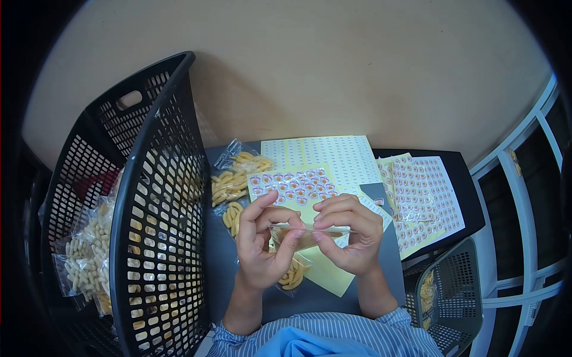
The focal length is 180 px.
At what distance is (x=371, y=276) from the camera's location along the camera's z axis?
20.8 centimetres

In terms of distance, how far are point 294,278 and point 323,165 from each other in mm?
291

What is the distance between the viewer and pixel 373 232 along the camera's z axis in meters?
0.175

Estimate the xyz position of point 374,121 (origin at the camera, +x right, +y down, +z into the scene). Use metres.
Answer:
(0.243, -0.206, 0.510)

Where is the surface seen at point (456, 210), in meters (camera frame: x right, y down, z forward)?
(0.639, 0.090, 0.517)

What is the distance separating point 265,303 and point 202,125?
0.458 m

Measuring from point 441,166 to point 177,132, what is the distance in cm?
87.8

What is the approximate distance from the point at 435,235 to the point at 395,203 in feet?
0.650

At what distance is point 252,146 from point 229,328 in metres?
0.442

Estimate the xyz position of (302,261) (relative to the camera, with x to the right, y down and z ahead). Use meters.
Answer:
(0.014, 0.155, 0.363)

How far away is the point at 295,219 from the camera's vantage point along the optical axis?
179 millimetres

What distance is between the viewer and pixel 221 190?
1.356 feet

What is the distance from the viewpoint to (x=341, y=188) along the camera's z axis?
0.455 meters

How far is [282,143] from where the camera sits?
1.668 feet

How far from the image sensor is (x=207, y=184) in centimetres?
43.2

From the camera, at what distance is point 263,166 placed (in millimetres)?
452

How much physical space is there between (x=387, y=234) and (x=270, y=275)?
0.346 metres

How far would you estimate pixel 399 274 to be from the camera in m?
0.367
